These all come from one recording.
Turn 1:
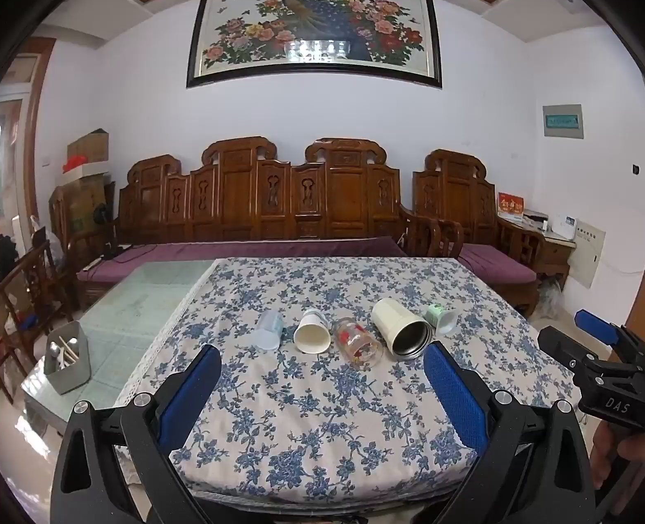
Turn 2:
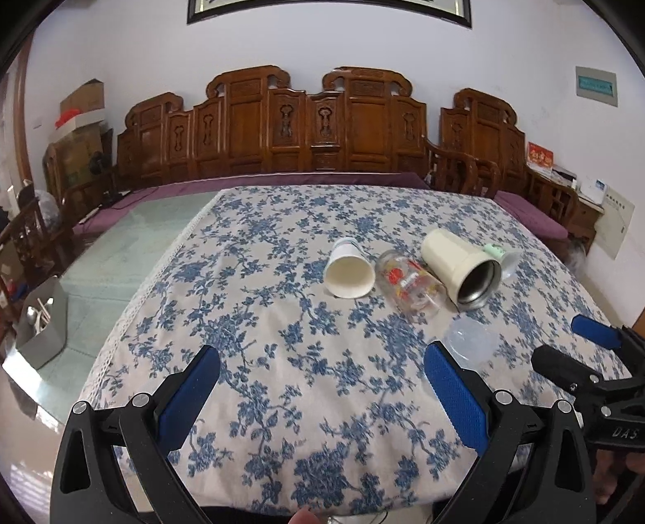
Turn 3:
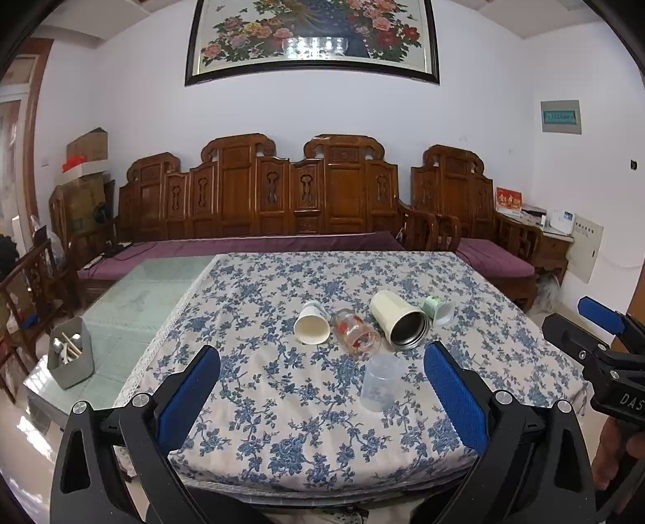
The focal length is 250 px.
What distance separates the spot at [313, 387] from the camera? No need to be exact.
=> Close to 0.4 metres.
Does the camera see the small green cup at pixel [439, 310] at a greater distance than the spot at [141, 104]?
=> no
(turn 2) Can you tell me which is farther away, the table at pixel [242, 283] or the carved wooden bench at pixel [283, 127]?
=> The carved wooden bench lies farther out.
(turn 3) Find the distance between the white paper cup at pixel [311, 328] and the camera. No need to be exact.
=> The white paper cup at pixel [311, 328] sits about 0.5 metres away.
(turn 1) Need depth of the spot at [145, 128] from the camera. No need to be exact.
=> 1.4 metres or so.
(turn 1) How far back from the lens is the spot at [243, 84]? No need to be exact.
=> Its depth is about 1.3 metres.
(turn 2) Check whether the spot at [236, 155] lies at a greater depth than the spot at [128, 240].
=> yes
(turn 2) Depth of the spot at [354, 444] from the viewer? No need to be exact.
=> Looks like 0.2 metres.
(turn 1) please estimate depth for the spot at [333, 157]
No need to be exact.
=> That's 1.5 metres.
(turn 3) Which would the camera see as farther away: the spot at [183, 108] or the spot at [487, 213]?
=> That's the spot at [487, 213].
